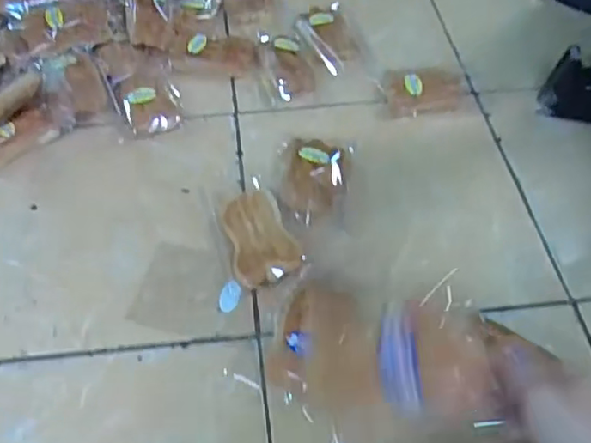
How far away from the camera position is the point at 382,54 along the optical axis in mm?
1108

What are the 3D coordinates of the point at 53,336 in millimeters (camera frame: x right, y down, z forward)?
(-306, 145, 751)

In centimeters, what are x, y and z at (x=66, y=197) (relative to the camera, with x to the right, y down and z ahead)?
(-34.6, -3.7, 89.7)

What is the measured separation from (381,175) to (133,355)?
0.44 m

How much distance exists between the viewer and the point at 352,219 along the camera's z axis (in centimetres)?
83.7

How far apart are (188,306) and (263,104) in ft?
1.36

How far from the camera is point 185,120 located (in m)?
1.00

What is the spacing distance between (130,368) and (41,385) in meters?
0.11

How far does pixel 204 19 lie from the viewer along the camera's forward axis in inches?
43.58

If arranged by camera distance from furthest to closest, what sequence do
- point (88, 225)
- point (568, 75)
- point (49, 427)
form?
point (568, 75), point (88, 225), point (49, 427)

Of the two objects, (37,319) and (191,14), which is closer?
(37,319)

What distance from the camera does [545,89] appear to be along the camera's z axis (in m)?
1.02

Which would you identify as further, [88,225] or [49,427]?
[88,225]

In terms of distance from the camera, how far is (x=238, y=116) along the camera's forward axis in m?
1.01

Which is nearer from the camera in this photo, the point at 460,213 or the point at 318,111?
the point at 460,213

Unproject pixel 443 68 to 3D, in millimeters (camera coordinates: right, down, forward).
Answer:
(261, -270, 1076)

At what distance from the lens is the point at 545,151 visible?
98.5cm

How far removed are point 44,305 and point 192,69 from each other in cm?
50.9

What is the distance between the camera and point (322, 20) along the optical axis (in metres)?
1.15

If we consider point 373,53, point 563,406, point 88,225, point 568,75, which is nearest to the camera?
point 563,406

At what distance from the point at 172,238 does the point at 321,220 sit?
8.33 inches

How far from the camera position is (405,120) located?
101.0cm

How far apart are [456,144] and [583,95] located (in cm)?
21.5
